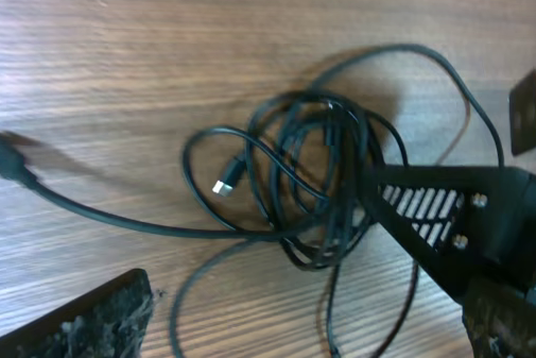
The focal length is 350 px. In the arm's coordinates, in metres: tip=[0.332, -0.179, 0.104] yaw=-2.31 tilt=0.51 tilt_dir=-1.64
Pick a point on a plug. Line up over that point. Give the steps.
Plug: at (235, 168)
Where the gripper would land: (229, 197)
Error right in the image ~ 0.003 m
Error up in the image ~ 0.018 m
Image right, in the arm's axes = (cos(yaw), sin(yaw)) = (cos(-2.31), sin(-2.31)) = (-0.674, -0.739)
Image up, in the arm's axes = (-sin(yaw), cos(yaw)) = (0.739, -0.674)
Move = error right * image right + error up * image up = 0.003 * (-0.674, -0.739) + 0.018 * (0.739, -0.674) = (0.011, -0.014) m
Target = tip + move = (0.332, -0.179) + (0.011, -0.014) = (0.343, -0.193) m
Distance to move = sqrt(0.011**2 + (-0.014)**2) = 0.018 m
Lined up already (within 0.02 m)? 0.018 < 0.02, so yes
